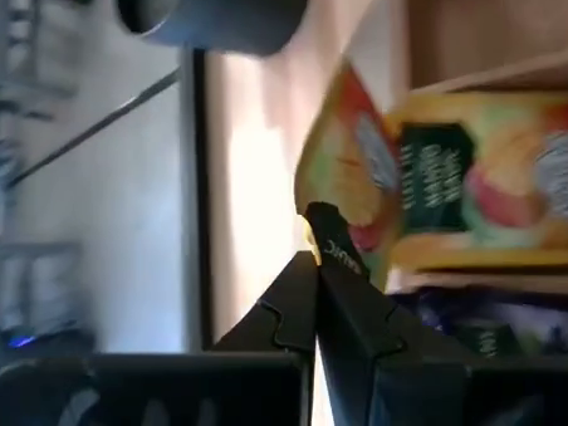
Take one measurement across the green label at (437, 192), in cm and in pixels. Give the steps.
True size ≈ 4.1 cm
Opposite edges: (436, 125), (439, 230)
Size in the image = √((439 − 436)² + (230 − 125)²) = 105 px
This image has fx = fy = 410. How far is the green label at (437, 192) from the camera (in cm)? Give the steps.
Distance = focal length × true size ÷ size in the image = 410 × 4.1 ÷ 105 = 16.0 cm
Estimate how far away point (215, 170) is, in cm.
35.1
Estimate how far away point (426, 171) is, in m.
0.154
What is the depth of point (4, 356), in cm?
222.2
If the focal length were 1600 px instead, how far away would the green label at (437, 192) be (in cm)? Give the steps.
Distance = focal length × true size ÷ size in the image = 1600 × 4.1 ÷ 105 = 62.5 cm
